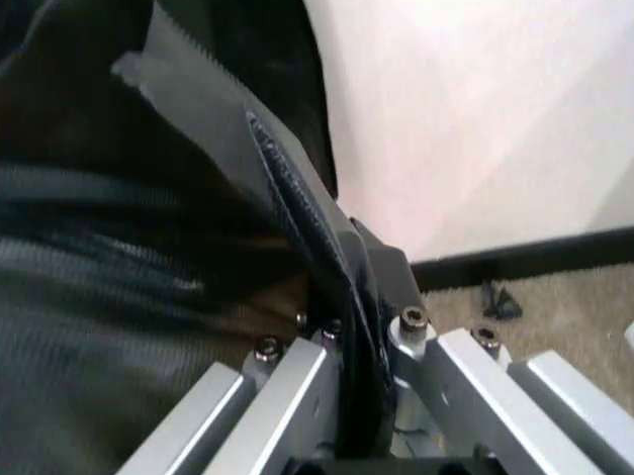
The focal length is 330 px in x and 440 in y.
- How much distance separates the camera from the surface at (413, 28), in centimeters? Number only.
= 33.8
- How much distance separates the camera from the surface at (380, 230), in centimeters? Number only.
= 48.0
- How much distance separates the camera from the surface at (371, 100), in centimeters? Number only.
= 38.2
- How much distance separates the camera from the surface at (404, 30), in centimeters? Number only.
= 34.0
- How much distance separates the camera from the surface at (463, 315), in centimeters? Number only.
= 49.6
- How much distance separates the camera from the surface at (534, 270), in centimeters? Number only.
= 49.8
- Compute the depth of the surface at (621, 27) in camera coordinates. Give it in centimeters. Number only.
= 32.6
